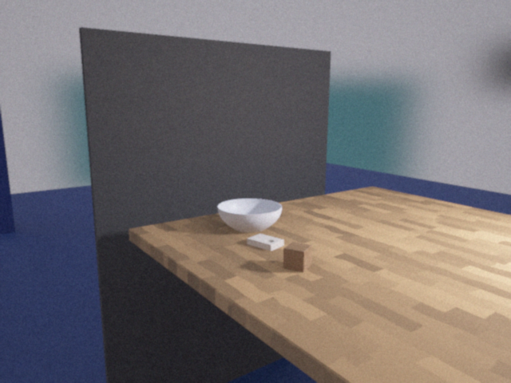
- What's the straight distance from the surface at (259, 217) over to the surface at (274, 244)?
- 88 mm
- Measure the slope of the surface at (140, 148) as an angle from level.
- 90°
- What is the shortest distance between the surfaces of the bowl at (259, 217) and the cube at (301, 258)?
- 150 mm
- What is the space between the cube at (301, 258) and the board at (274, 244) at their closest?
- 67 mm
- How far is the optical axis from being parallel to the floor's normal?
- 78°
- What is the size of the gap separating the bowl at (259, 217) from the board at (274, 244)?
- 23 mm
